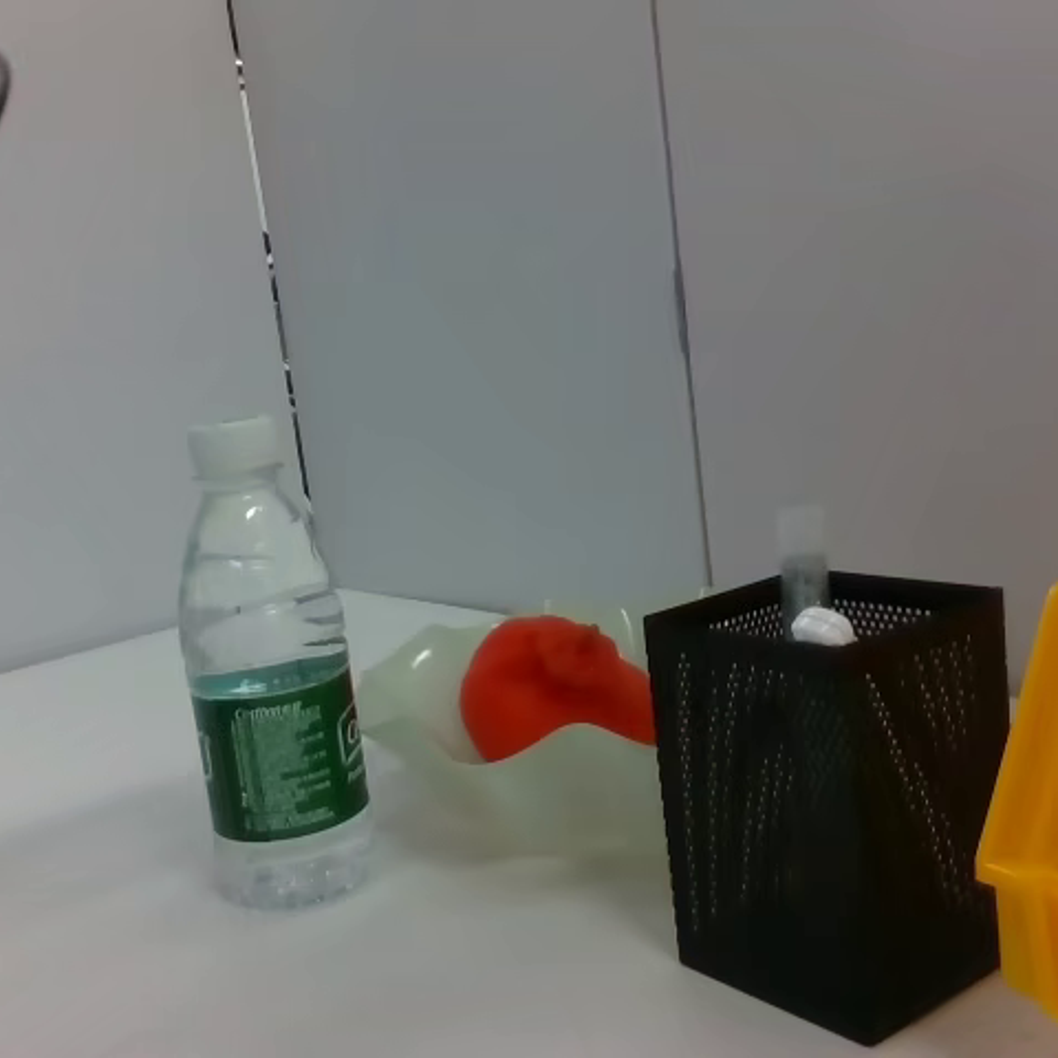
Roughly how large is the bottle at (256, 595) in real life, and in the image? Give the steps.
Physical size ~ 17.5 cm
Edges: (231, 421), (302, 903)
Apparent size = sqrt((302 - 231)**2 + (903 - 421)**2) = 487 px
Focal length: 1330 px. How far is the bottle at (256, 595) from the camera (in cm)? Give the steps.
Distance = focal length * physical size / apparent size = 1330 * 17.5 / 487 = 47.8 cm
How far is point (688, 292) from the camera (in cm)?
72.5
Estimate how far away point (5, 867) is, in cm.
56.9
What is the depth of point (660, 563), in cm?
78.1
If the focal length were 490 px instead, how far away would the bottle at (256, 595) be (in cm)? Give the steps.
Distance = focal length * physical size / apparent size = 490 * 17.5 / 487 = 17.6 cm
